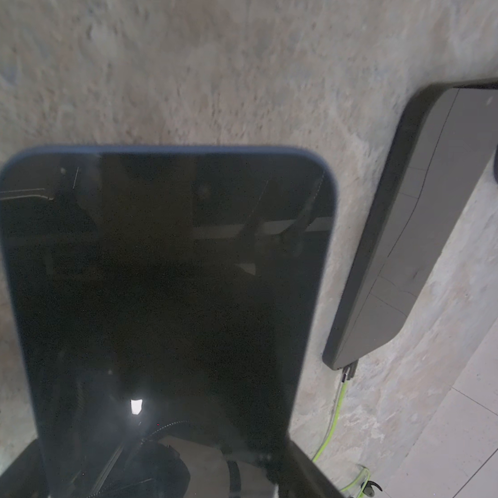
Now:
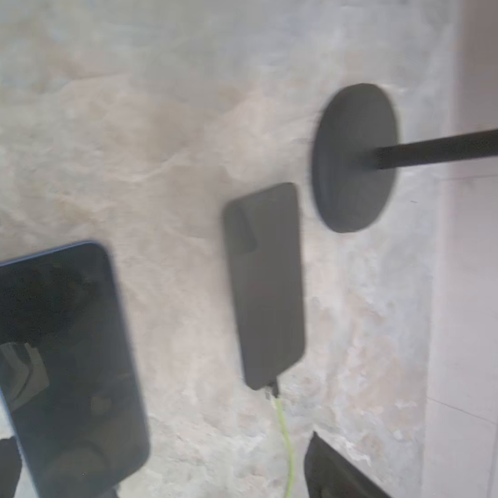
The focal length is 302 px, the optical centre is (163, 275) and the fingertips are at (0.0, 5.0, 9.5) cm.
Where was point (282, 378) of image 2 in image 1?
[361, 358]
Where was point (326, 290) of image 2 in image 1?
[446, 259]
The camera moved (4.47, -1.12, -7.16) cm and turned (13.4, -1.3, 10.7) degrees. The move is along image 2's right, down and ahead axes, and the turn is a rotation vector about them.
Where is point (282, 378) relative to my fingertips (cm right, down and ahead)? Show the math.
Match in image 1: (361, 358)
Lens distortion: small
Without the rotation = (361, 358) rotated by (-13.4, 1.3, -10.7) degrees = (408, 398)
Disparity in x = 408 - 282 = 126 px
Pixels from centre = 408 - 163 = 245 px
Depth = (focal length · move right - pixels from centre · move ahead) / disparity = (302 · 4.47 - 245 · (-7.16)) / 126 = (1349.94 - (-1754.2)) / 126 = 3104.14 / 126 = 24.6 cm
Right of the camera ≈ 9.7 cm
Down from the camera ≈ 7.8 cm
From the fingertips = (right, down, depth) - fingertips = (9.7, 7.8, 24.6) - (0.0, 5.0, 9.5) = (9.7, 2.8, 15.1) cm
Would closing now pinch that exact spot? no
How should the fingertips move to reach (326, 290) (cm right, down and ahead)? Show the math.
Match in image 1: (446, 259)
Lens distortion: small
Without the rotation = (446, 259) rotated by (-13.4, 1.3, -10.7) degrees = (456, 276)
Disparity in x = 456 - 326 = 130 px
Pixels from centre = 456 - 163 = 293 px
Depth = (focal length · move right - pixels from centre · move ahead) / disparity = (302 · 4.47 - 293 · (-7.16)) / 130 = (1349.94 - (-2097.88)) / 130 = 3447.82 / 130 = 26.5 cm
Right of the camera = (x - centre x) · depth / focal length = (326 - 163) · 26.5 / 302 = 14.3 cm
Down from the camera = (y - centre y) · depth / focal length = (290 - 275) · 26.5 / 302 = 1.3 cm
From the fingertips = (right, down, depth) - fingertips = (14.3, 1.3, 26.5) - (0.0, 5.0, 9.5) = (14.3, -3.7, 17.0) cm
Would closing now pinch that exact spot? no
